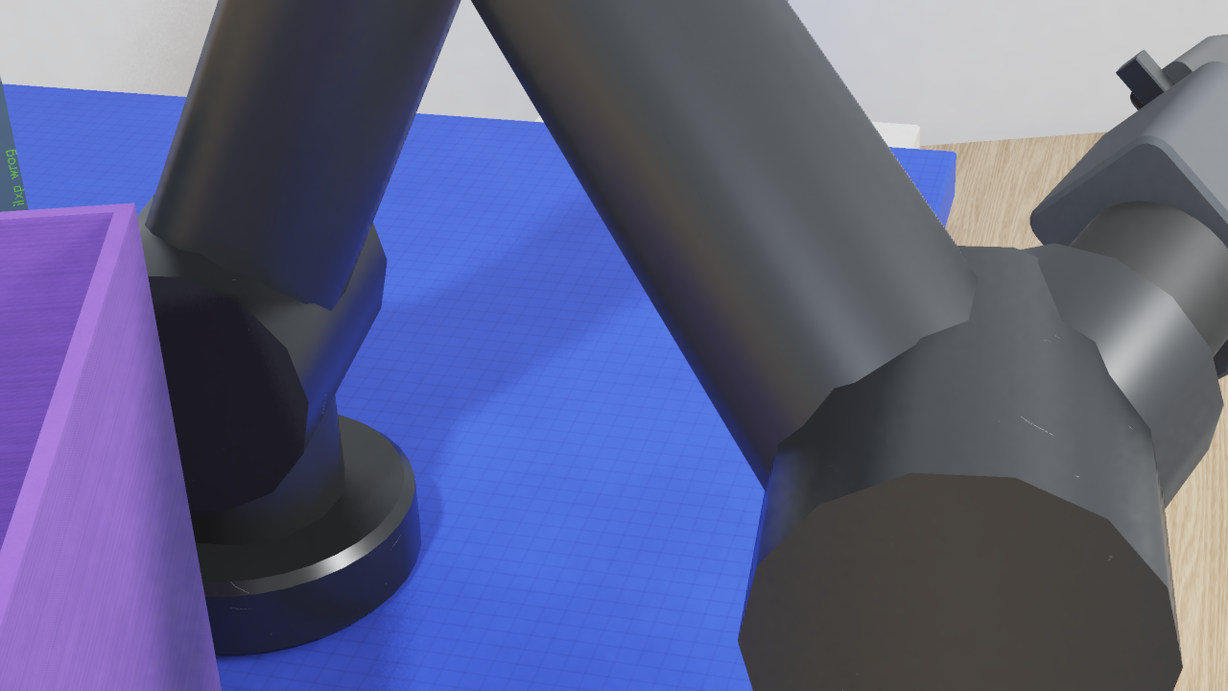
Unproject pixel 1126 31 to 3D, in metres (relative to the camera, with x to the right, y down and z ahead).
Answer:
(0.801, -0.491, 3.224)

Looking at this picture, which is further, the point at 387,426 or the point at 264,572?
the point at 387,426

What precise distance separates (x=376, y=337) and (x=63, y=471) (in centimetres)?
48.6

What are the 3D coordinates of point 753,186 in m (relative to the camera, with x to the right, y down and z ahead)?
(0.036, -0.041, 0.526)

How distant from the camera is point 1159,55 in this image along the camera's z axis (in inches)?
127.92

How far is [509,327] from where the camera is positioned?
39.47 inches

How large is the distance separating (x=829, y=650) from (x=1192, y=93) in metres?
0.209

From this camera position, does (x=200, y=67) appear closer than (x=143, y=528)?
No

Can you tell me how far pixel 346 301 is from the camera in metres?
0.780

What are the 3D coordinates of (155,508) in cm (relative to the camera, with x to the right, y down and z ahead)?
(-14.0, 5.0, 63.1)

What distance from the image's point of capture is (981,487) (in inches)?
17.74

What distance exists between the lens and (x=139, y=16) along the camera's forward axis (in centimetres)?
307.8

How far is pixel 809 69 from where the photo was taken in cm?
55.0

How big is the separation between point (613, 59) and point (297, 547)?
307mm

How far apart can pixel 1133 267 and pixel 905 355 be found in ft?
0.299

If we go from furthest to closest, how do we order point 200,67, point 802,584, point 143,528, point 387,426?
1. point 387,426
2. point 200,67
3. point 143,528
4. point 802,584

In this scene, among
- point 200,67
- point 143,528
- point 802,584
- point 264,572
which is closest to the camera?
point 802,584

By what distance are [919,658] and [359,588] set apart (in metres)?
0.360

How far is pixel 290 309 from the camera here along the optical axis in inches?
29.04

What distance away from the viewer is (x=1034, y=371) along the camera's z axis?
49.0 cm

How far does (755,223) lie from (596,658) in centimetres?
30.0

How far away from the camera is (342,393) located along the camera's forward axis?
37.61 inches

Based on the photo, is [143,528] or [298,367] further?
[298,367]
